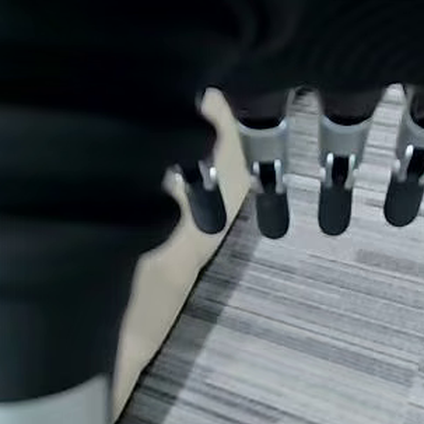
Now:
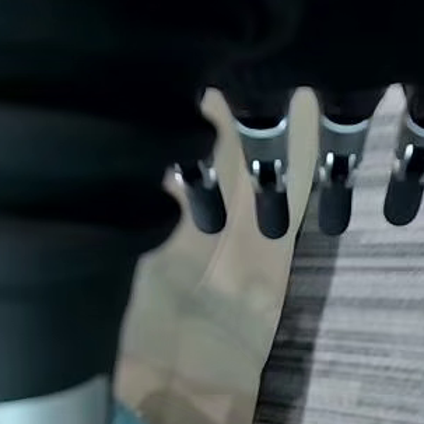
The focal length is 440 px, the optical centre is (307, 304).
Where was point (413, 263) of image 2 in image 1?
[243, 421]
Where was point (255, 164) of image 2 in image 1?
on the gripper
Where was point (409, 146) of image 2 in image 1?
on the gripper
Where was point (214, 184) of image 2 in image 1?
on the gripper
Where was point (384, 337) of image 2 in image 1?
out of view
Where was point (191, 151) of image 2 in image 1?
on the gripper
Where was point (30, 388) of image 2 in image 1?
on the gripper
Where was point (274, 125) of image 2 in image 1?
on the gripper
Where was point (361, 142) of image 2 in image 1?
on the gripper
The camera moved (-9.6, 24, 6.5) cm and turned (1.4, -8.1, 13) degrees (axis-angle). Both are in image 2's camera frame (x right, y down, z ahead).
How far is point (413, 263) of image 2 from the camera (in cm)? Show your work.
Same point in image 1: (243, 421)
Lens distortion: small
Corrected for the turn = (243, 421) rotated by (-1.4, 8.1, -13) degrees = (334, 436)
Parallax in y = 436 − 263 = 173 px
Pixels from centre = 436 − 304 = 132 px
Depth = (focal length × move down − pixels from centre × move ahead) / parallax = (440 × 24 − 132 × 6.5) / 173 = (10560 − 858) / 173 = 9702 / 173 = 56.1 cm
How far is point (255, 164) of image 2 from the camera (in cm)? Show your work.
Same point in image 1: it moves with the camera, so can't triangulate
Depth ≈ 15.9 cm
